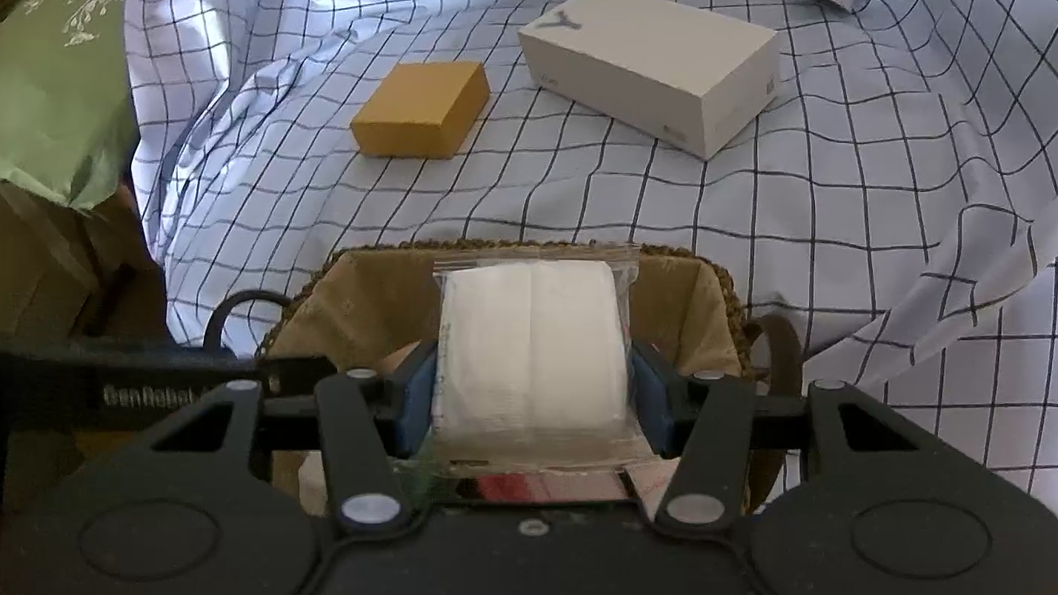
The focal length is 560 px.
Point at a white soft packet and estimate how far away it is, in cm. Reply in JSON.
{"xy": [533, 381], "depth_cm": 11.6}
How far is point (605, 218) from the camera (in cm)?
31.3
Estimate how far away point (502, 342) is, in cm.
12.3
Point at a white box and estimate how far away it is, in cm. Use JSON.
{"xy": [685, 73], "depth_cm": 31.8}
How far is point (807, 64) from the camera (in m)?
0.375
